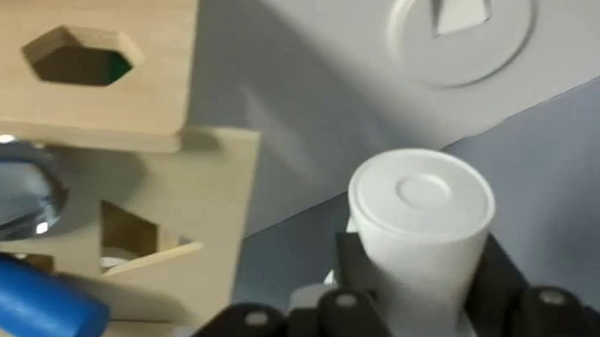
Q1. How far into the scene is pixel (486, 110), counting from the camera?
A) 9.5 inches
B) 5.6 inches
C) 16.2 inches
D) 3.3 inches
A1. C)

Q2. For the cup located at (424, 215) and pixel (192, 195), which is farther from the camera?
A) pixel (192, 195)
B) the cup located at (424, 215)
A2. A)

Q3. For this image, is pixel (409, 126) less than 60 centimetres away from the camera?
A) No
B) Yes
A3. B)

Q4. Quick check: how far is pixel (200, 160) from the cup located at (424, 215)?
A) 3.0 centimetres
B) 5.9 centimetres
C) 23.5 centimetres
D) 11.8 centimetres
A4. D)

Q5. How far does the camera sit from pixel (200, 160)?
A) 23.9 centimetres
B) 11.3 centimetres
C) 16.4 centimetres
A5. A)

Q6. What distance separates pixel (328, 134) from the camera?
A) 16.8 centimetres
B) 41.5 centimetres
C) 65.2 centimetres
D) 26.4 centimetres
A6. B)

